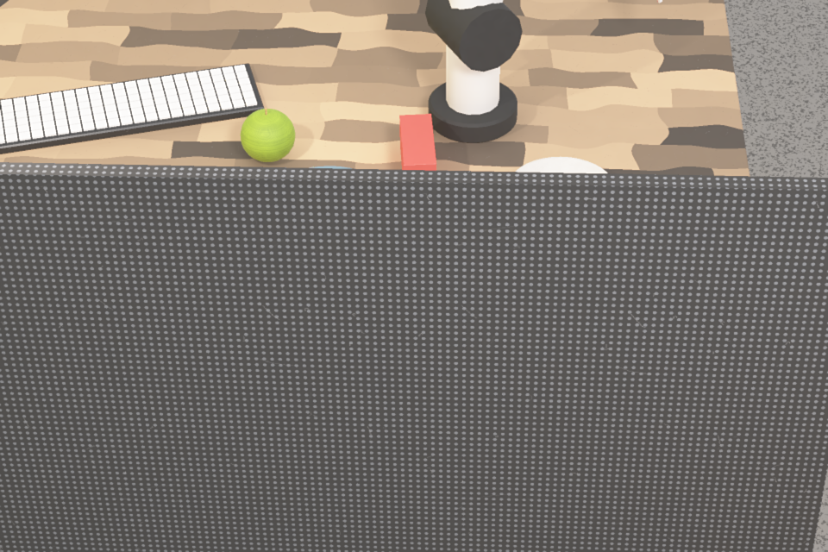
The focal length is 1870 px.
is the keyboard at (128,108) further away than 3.9m from cam Answer: no
What's the distance between the block at (417,142) and the keyboard at (128,108)? Use metres. Number only. Answer: 0.47
How far off is the spot at (431,5) from whoever took this picture? Use metres. Number only. Answer: 2.73
Estimate the real-world distance between the spot at (431,5) and the spot at (432,34). Use metres. Number only. Answer: 0.29
Depth reading at the spot at (132,111)? Use metres. Number only. Answer: 2.83
Please tell me the depth of the block at (417,142) as seen from the camera. Use metres. Number only. Answer: 2.69
How far is the spot at (132,111) to the spot at (54,101)? Use metres. Number only. Answer: 0.13
